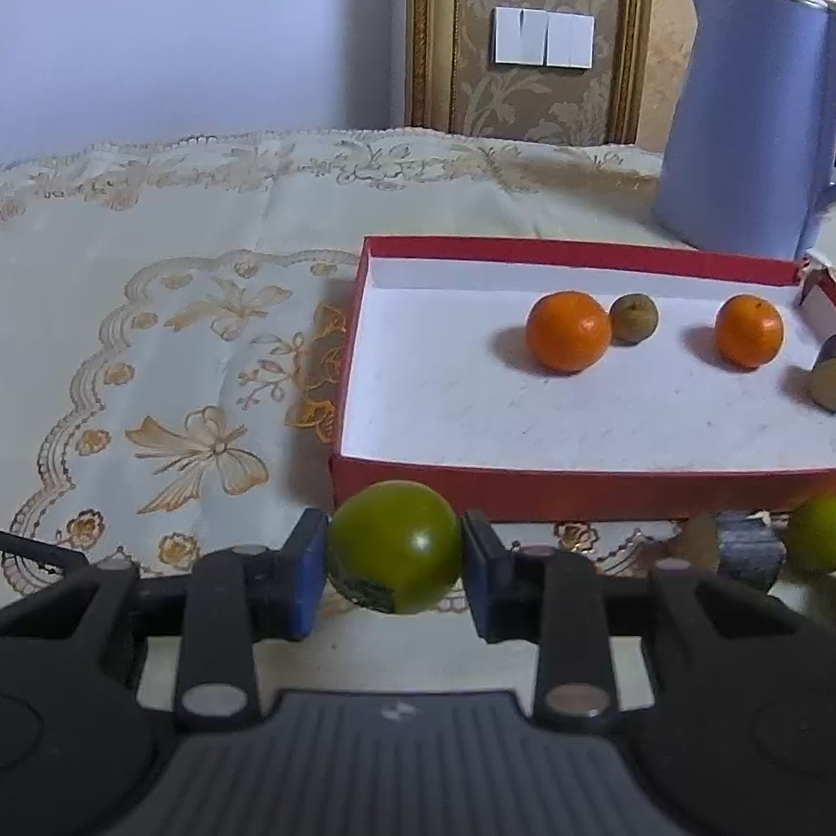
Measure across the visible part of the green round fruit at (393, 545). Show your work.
Physical span ≈ 3.1 cm
Endpoints: (393, 481), (393, 612)
Span in pixels = 612 - 481 = 131 px
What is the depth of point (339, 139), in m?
0.645
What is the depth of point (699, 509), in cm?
23.4
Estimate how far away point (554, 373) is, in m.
0.319
